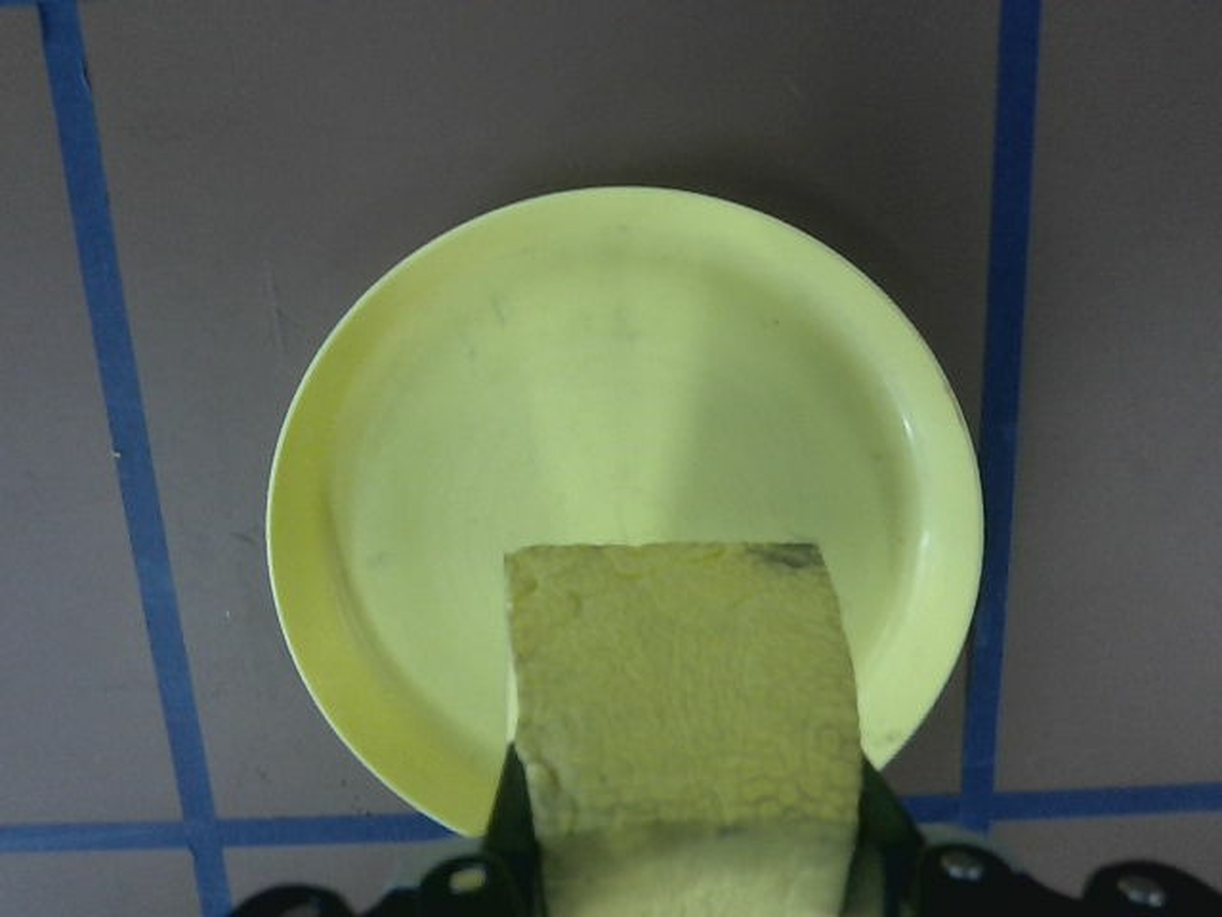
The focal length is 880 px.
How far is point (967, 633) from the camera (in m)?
0.256
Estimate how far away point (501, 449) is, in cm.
24.0
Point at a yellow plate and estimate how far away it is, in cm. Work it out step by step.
Location: (604, 363)
Edge pixels: (269, 555), (968, 437)
Size in pixels = √((968 - 269)² + (555 - 437)²) = 709 px
Real size ≈ 18.3 cm
Depth = focal length × real size / size in pixels = 880 × 18.3 / 709 = 22.7 cm
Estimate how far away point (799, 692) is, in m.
0.129
